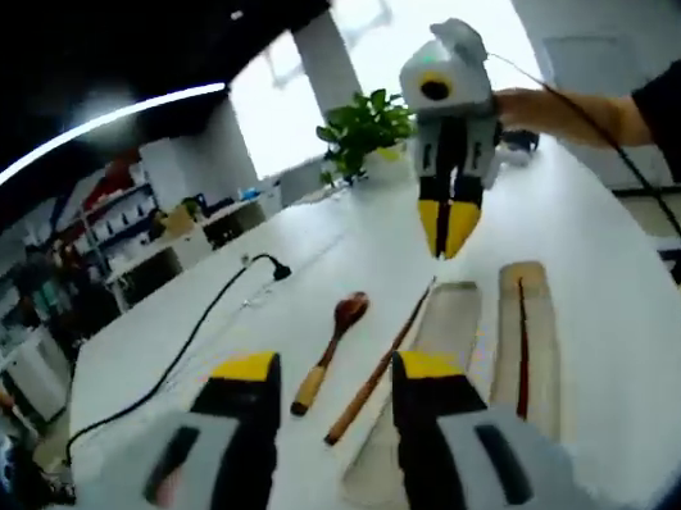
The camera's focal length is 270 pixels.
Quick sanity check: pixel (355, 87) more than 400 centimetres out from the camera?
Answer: no
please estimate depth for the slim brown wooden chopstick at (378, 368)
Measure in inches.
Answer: It's 8.7 inches away.
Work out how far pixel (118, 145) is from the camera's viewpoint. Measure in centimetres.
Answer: 311.6 centimetres or so.
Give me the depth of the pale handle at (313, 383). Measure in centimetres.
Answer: The camera is 22.6 centimetres from the pale handle at (313, 383).
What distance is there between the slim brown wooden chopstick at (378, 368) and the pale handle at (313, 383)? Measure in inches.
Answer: Roughly 2.4 inches.
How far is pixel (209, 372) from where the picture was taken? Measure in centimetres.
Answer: Approximately 29.4 centimetres.
